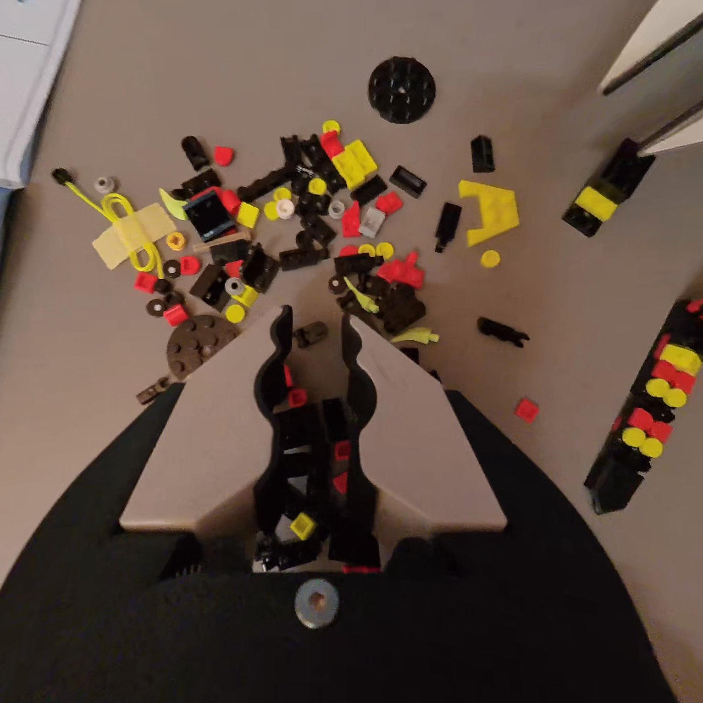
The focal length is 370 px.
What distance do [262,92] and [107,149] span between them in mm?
76

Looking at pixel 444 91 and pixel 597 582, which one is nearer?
pixel 597 582

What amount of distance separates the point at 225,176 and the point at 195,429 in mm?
133

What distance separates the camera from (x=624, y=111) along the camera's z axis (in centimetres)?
19.3

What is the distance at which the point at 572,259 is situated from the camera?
0.597ft

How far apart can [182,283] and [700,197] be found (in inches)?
9.81

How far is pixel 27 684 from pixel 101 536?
0.020 m

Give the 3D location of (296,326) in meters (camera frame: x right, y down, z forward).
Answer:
(-0.025, -0.011, 0.164)

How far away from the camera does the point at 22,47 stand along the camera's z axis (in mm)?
160

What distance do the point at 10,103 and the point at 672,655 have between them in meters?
0.375

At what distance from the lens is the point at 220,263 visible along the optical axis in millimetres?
158

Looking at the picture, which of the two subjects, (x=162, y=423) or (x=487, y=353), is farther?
(x=487, y=353)

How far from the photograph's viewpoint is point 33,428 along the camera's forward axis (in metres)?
0.145

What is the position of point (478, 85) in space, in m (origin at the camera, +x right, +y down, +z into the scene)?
(0.061, -0.129, 0.186)

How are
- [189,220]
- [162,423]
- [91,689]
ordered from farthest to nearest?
[189,220]
[162,423]
[91,689]

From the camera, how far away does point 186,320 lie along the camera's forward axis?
15.4cm

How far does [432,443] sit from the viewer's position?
0.081 metres

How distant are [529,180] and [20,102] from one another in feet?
0.779

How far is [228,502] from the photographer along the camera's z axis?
2.57 inches

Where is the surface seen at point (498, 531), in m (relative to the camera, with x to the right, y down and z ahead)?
(0.025, 0.031, 0.065)

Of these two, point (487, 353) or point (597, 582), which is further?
point (487, 353)

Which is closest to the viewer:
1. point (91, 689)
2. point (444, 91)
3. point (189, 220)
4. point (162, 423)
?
point (91, 689)

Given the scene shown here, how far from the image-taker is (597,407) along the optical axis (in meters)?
0.175
